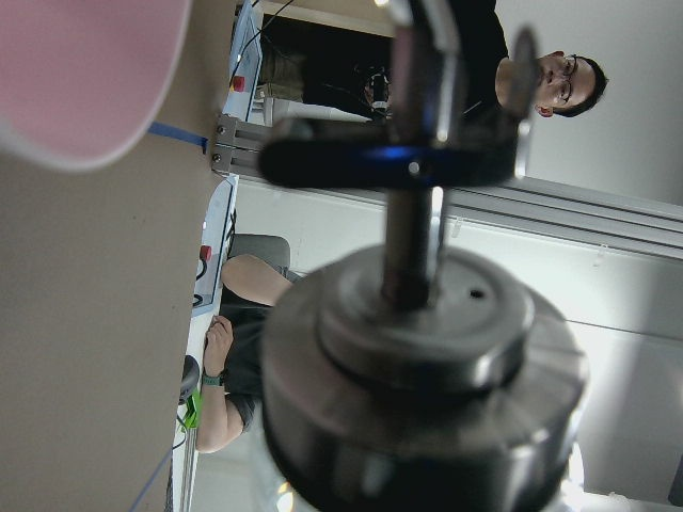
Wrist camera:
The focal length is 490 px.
1. Which of the surface at (3, 432) and the surface at (497, 145) is at the front, depth-wise?
The surface at (497, 145).
2. Which is closer to the camera if you compare the surface at (67, 19) and the surface at (463, 140)?
The surface at (67, 19).
3. Which is at a greater distance from the camera, the surface at (61, 82) or the surface at (459, 136)?
The surface at (459, 136).
4. The surface at (497, 145) is how far from the surface at (3, 432)? I need it in m.
Approx. 0.295 m.
5. Estimate the distance from the camera to the surface at (647, 210). I need it in m.
Approx. 0.562 m.
6. Compute the norm of the vector from the surface at (67, 19) to the surface at (61, 82). I need it in m.
Approx. 0.023 m.
